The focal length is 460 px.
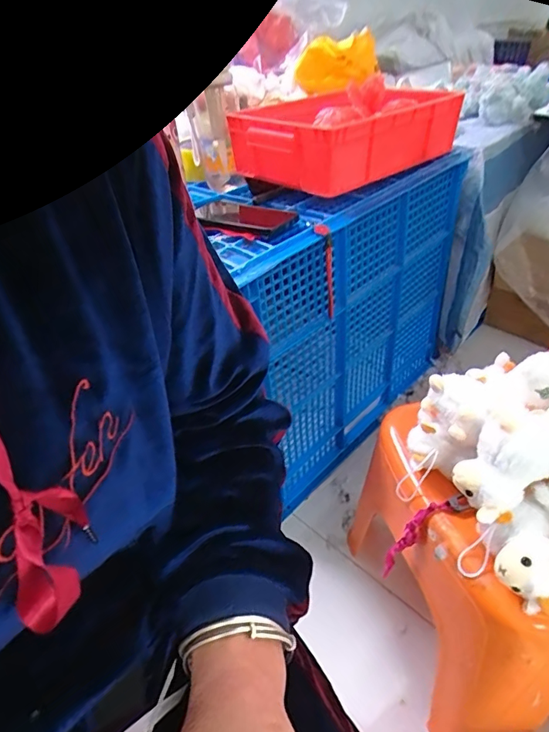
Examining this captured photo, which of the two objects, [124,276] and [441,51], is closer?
[124,276]

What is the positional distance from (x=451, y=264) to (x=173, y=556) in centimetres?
88.4

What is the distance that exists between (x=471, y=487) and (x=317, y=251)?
0.369 meters

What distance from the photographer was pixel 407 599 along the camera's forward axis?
2.467 ft

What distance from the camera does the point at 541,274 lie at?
3.383ft

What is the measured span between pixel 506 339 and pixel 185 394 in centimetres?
115.8

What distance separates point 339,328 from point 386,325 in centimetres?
17.4

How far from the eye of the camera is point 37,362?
21.3 centimetres

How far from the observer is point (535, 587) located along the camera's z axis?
1.328ft

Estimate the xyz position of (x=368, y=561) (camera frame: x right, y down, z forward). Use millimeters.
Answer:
(167, 346, 813)

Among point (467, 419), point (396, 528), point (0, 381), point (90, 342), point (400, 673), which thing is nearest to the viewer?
point (0, 381)

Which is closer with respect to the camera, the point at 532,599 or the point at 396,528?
the point at 532,599

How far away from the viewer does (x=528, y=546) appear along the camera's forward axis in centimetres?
42.0

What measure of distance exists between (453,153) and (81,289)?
0.850m

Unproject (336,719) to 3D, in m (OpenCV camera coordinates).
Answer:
(0.042, 0.237, 0.308)

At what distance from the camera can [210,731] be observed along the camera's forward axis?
22.3cm

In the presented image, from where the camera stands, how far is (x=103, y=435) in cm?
25.0

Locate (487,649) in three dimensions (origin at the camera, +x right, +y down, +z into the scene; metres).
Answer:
(0.215, 0.286, 0.464)

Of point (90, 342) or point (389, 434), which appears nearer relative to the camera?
point (90, 342)

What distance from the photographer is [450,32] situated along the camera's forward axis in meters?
1.449

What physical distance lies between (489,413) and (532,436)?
46 millimetres

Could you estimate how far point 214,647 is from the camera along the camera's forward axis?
25.8 centimetres

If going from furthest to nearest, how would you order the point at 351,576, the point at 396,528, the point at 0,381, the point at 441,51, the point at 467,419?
the point at 441,51
the point at 351,576
the point at 396,528
the point at 467,419
the point at 0,381
